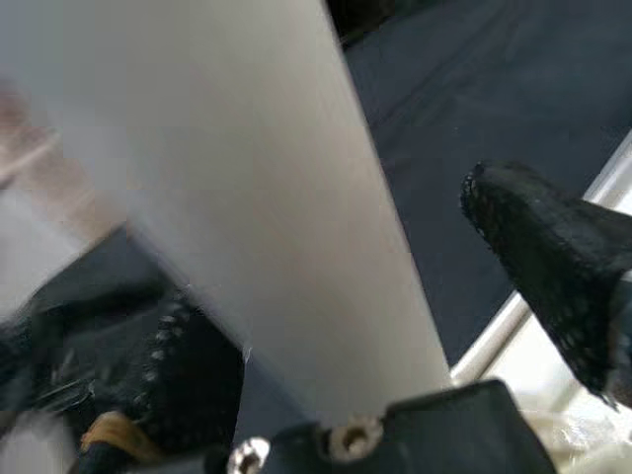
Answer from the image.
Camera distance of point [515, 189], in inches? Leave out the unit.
3.1
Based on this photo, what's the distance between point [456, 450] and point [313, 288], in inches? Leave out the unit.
1.3
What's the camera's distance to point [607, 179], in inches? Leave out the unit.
12.7
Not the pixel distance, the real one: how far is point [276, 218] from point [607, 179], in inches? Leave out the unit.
14.1
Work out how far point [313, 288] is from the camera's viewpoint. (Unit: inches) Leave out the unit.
2.8
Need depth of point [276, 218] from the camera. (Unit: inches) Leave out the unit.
2.5
